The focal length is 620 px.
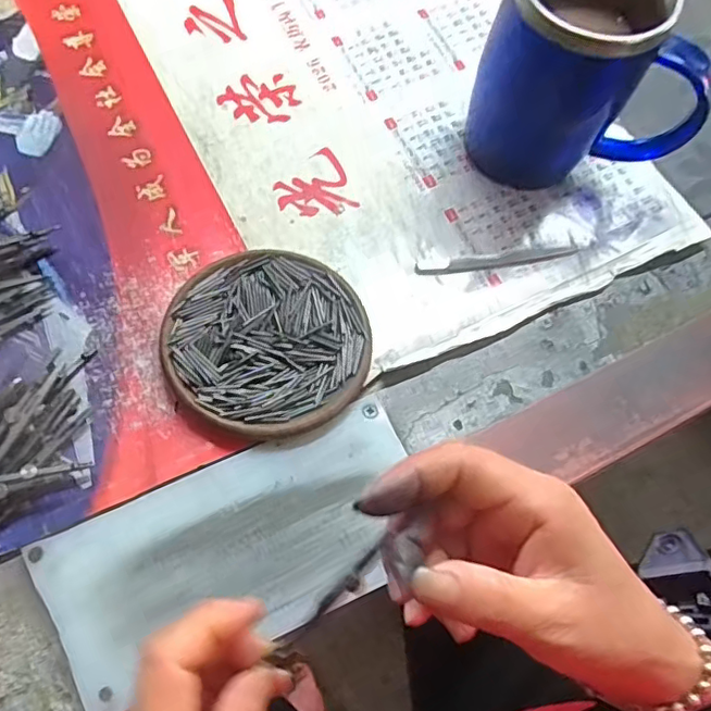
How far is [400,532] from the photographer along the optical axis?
0.804 ft

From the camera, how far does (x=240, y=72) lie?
1.477 feet

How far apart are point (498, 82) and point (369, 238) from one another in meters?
0.116

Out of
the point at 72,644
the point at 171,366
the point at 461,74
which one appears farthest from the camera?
the point at 461,74

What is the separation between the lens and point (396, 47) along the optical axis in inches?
18.67

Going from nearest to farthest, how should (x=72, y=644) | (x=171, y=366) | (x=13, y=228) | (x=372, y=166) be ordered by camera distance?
(x=72, y=644) → (x=171, y=366) → (x=13, y=228) → (x=372, y=166)

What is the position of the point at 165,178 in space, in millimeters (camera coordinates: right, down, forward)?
(-123, -112, 404)

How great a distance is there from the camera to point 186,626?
0.209 metres

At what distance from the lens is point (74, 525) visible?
11.88 inches

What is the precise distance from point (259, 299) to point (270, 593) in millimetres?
164

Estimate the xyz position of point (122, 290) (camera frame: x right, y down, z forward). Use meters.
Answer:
(-0.140, -0.038, 0.366)

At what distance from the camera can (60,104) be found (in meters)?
0.419

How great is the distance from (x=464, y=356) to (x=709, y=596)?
171 millimetres

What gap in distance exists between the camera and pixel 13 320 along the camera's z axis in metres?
0.345

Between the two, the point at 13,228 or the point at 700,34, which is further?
the point at 700,34

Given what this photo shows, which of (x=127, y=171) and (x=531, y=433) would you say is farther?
(x=127, y=171)

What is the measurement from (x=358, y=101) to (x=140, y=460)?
0.287m

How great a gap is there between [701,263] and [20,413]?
42.1 cm

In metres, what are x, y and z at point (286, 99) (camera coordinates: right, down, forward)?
(-0.049, -0.174, 0.443)

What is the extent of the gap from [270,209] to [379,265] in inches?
3.12

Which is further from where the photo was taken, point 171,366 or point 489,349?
point 489,349

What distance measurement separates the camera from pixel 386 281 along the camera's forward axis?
15.33 inches

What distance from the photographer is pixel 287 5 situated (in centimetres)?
47.9
